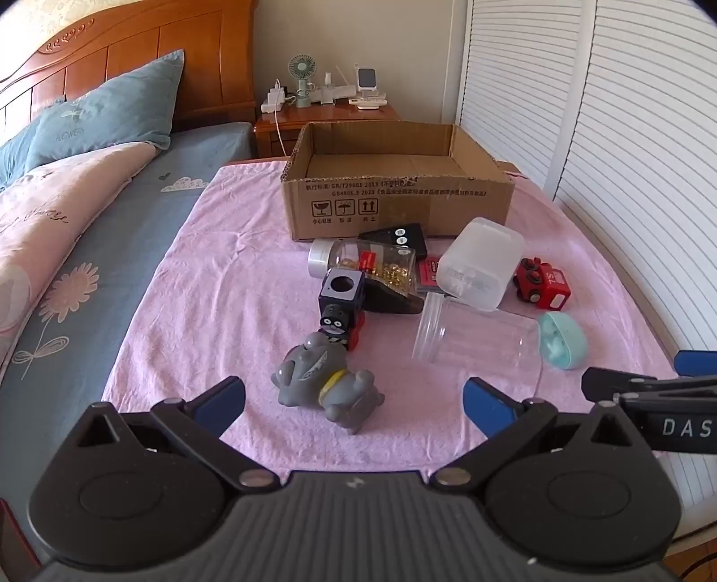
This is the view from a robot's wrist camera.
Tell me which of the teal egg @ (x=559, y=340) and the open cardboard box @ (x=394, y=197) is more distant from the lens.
The open cardboard box

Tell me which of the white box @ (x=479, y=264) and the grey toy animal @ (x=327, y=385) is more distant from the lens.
The white box

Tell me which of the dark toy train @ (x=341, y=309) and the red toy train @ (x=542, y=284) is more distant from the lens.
The red toy train

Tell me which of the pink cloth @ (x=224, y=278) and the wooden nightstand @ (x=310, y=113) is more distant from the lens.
The wooden nightstand

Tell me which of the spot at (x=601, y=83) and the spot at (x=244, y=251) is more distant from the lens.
The spot at (x=601, y=83)

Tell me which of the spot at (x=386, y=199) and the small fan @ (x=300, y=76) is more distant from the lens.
The small fan @ (x=300, y=76)

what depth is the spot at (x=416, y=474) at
6.1 centimeters

